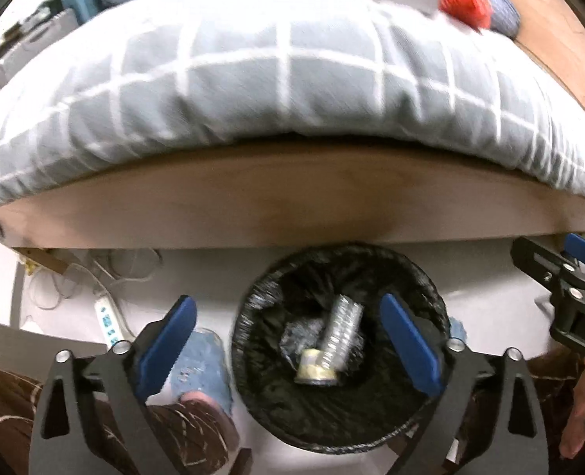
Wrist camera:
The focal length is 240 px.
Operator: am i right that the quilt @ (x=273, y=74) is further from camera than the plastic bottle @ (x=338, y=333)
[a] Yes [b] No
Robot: [b]
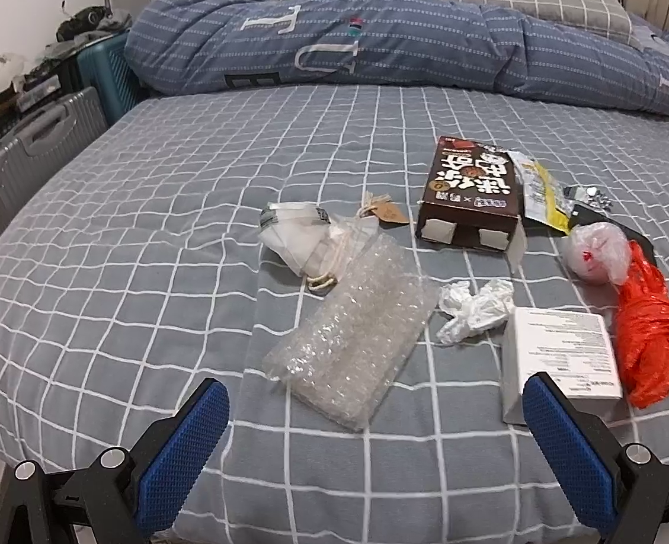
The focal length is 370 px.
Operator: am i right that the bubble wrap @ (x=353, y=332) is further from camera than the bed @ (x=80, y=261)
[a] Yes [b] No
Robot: [b]
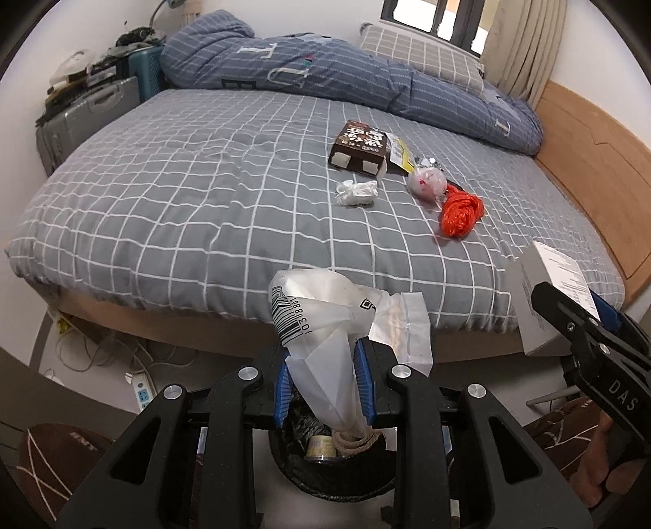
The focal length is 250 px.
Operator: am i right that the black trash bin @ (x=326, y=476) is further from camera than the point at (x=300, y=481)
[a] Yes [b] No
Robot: [a]
